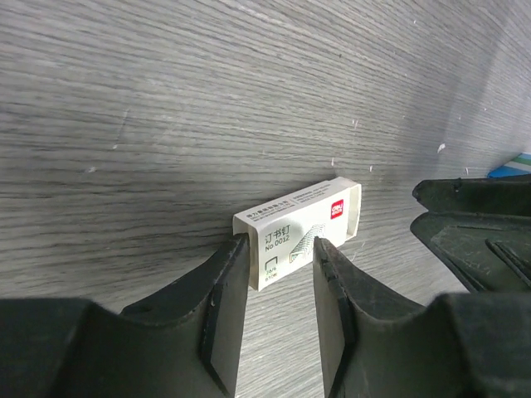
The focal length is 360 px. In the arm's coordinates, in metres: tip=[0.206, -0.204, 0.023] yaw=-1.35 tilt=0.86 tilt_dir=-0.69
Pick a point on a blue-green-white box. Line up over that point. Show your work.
Blue-green-white box: at (522, 162)
Where the gripper would land: (277, 243)
Offset right in the picture: about 0.337 m
Offset up in the picture: about -0.029 m, ignoring height (the point only appears above the landing spot because of the viewpoint)
Picture right, in the arm's axes = (cos(yaw), sin(yaw)) = (cos(-1.35), sin(-1.35)) = (0.219, -0.976)
Picture up, in the arm's axes = (-sin(yaw), cos(yaw)) = (0.976, 0.219)
Move = offset right * picture right + offset up * picture up = 0.337 * (0.219, -0.976) + (-0.029) * (0.976, 0.219) = (0.045, -0.335) m
Goal = tip + move = (0.206, -0.204) + (0.045, -0.335) = (0.251, -0.539) m
Distance to move = sqrt(0.045^2 + (-0.335)^2) = 0.338 m
Lined up already (within 0.02 m)? 0.338 >= 0.02, so no
